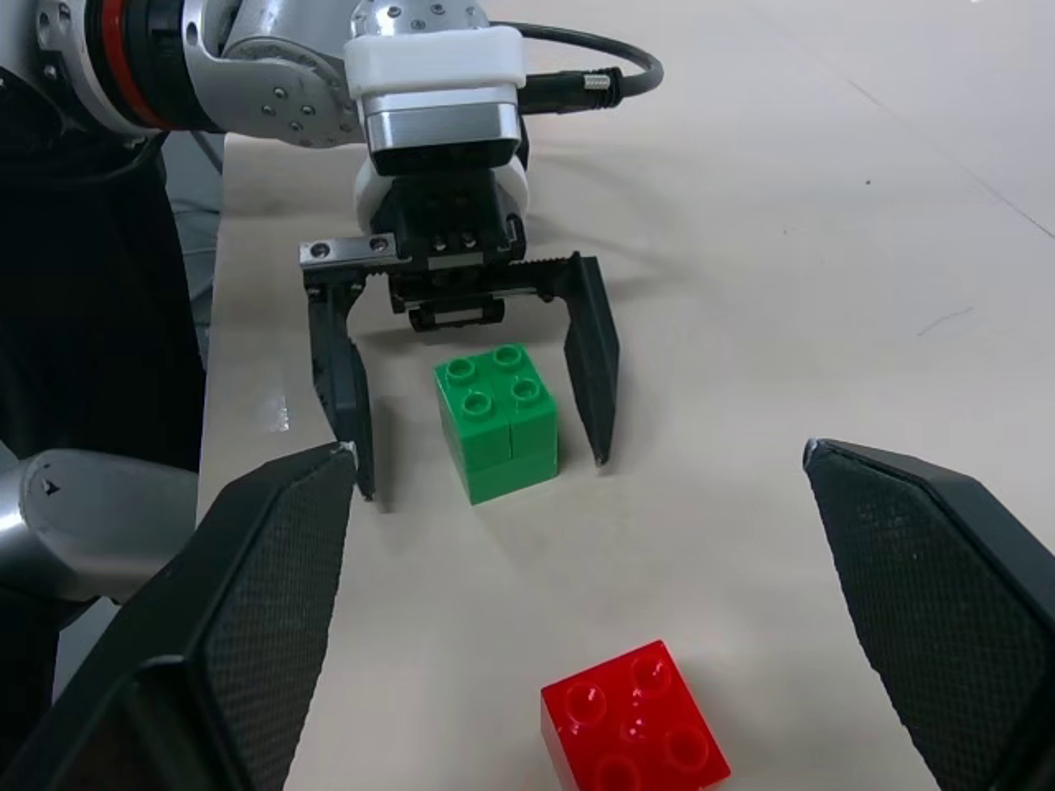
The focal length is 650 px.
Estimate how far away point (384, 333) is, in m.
0.263
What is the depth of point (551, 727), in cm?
14.0
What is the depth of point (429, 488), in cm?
21.5
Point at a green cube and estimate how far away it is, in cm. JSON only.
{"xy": [497, 417], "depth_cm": 19.2}
